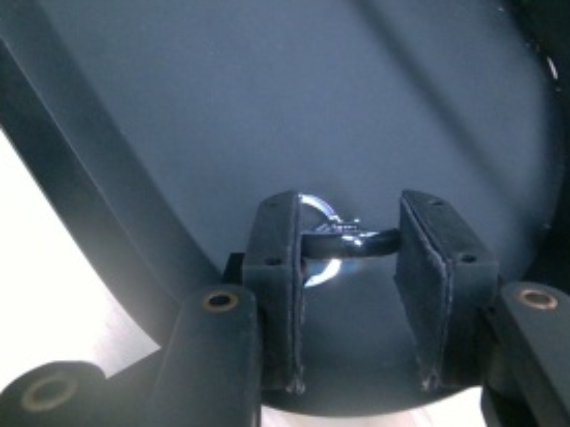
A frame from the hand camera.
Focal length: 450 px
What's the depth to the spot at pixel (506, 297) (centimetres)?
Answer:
Roughly 7.0 centimetres from the viewpoint.
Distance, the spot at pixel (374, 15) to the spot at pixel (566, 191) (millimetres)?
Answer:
Around 85 millimetres.
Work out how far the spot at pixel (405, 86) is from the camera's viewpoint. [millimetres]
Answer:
Roughly 147 millimetres from the viewpoint.
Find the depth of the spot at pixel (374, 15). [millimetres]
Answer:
Roughly 146 millimetres from the viewpoint.
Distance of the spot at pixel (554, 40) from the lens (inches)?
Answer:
That's 5.4 inches.
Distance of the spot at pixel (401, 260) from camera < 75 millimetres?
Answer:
No
